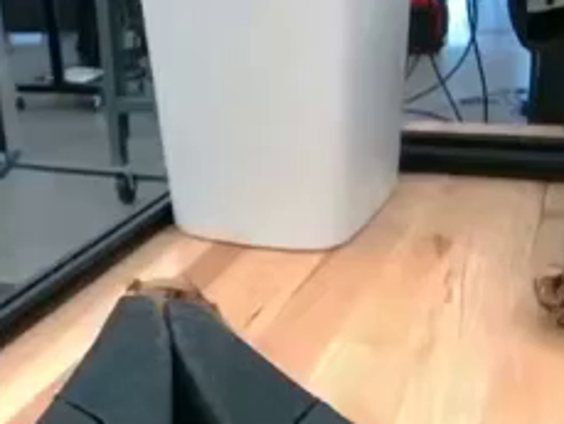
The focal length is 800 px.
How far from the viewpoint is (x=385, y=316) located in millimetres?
512

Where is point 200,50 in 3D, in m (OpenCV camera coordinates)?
(-0.059, -0.115, 0.571)

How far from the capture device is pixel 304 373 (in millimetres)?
449

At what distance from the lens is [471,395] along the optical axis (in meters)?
0.43

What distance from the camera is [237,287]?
0.56 m

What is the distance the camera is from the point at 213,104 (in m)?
0.59

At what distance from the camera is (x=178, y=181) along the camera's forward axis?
0.62 metres

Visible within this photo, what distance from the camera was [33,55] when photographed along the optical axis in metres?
4.79

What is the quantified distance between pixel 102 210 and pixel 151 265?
239.9 cm

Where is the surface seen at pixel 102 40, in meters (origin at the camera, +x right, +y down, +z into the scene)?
(-0.652, -0.623, 2.832)

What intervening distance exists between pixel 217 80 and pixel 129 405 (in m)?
0.52

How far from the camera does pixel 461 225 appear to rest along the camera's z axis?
657mm

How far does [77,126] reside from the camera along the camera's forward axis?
4.06 metres

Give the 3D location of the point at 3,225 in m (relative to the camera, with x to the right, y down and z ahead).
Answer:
(-1.015, 0.051, 2.794)

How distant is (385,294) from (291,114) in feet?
0.46

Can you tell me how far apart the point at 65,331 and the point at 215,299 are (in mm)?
102

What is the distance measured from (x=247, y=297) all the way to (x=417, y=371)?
13.0cm

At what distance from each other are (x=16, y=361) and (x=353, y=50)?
313mm
